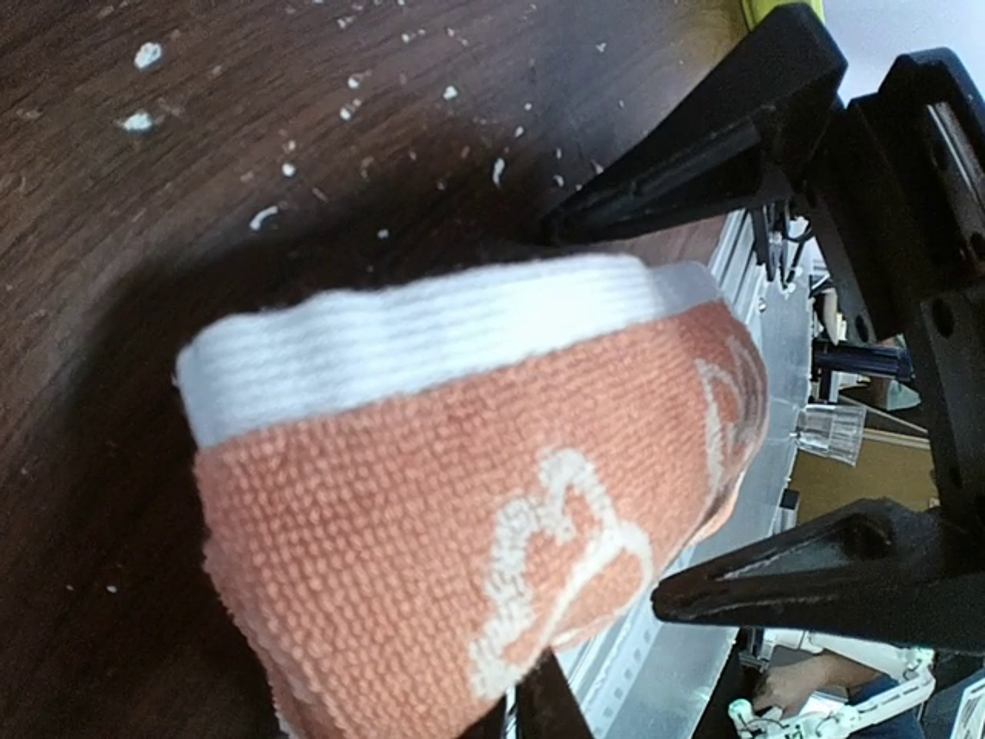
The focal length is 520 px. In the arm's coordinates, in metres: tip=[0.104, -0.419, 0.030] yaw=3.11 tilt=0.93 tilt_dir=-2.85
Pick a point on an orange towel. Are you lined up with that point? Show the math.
Orange towel: pixel (408, 542)
Going straight down, the gripper lands at: (424, 608)
Gap right in the image ≈ -0.036 m
Gap up in the image ≈ 0.045 m
Image right, in the arm's axes = (cos(yaw), sin(yaw)) = (cos(3.11), sin(3.11)) = (-1.000, 0.032)
Image up, in the arm's axes = (-sin(yaw), cos(yaw)) = (-0.032, -1.000)
Move = gap right × image right + gap up × image up = -0.036 × (-1.000, 0.032) + 0.045 × (-0.032, -1.000) = (0.035, -0.046) m
Goal = tip + move = (0.104, -0.419) + (0.035, -0.046) = (0.139, -0.465) m
Distance to move = √(0.035² + (-0.046)²) = 0.058 m
Lined up (within 0.02 m)? 0.058 ≥ 0.02, so no
